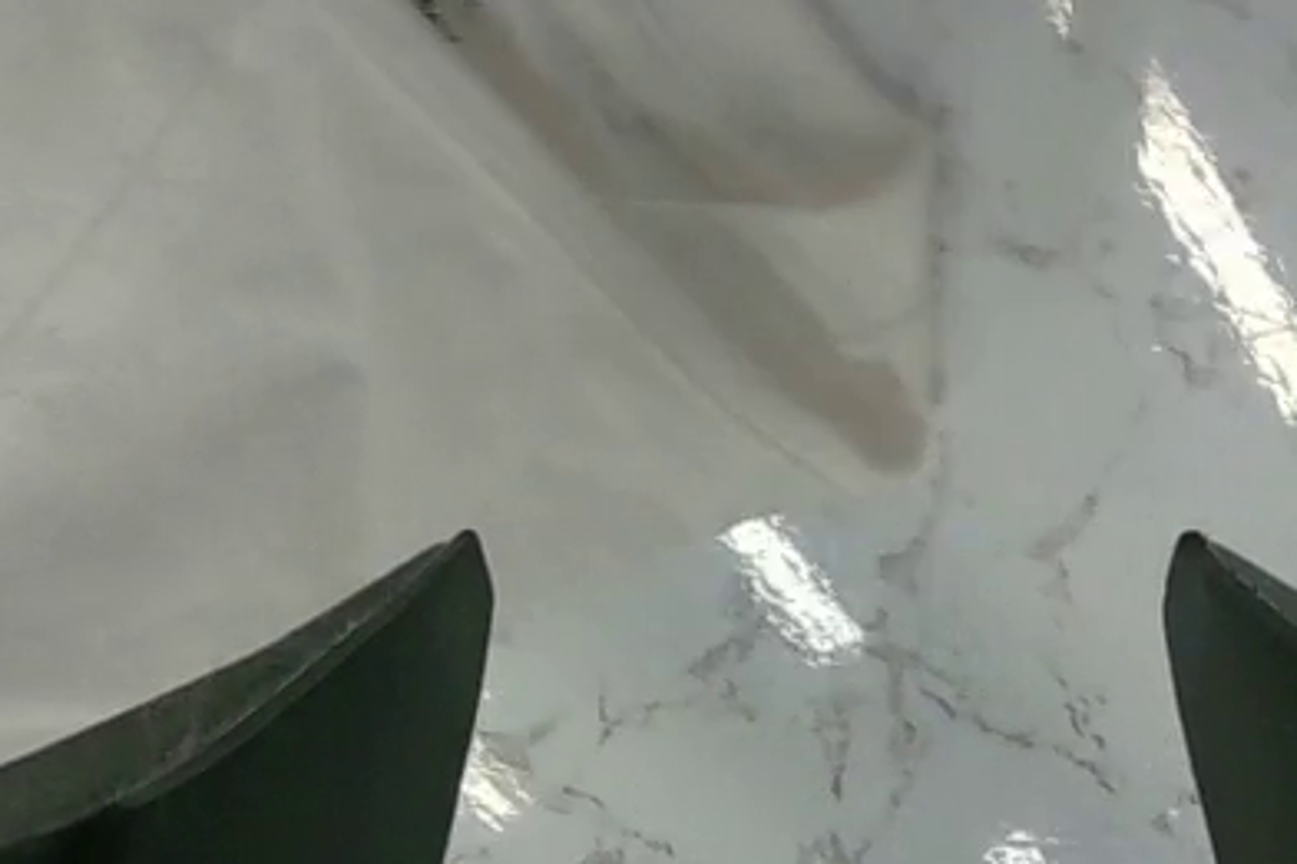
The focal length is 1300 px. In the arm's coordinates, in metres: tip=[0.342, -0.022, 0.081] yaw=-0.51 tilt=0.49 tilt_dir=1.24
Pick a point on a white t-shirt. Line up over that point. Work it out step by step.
White t-shirt: at (335, 160)
Spot straight below the gripper: (868, 355)
Gap right in the image ≈ -0.086 m
Gap up in the image ≈ 0.032 m
Image right, in the arm's axes = (cos(yaw), sin(yaw)) = (cos(-0.51), sin(-0.51)) = (0.873, -0.488)
Image up, in the arm's axes = (-sin(yaw), cos(yaw)) = (0.488, 0.873)
Move = gap right × image right + gap up × image up = -0.086 × (0.873, -0.488) + 0.032 × (0.488, 0.873) = (-0.059, 0.070) m
Goal = tip + move = (0.342, -0.022) + (-0.059, 0.070) = (0.283, 0.048) m
Distance to move = √((-0.059)² + 0.070²) = 0.092 m
Lined up already (within 0.02 m)? 0.092 ≥ 0.02, so no
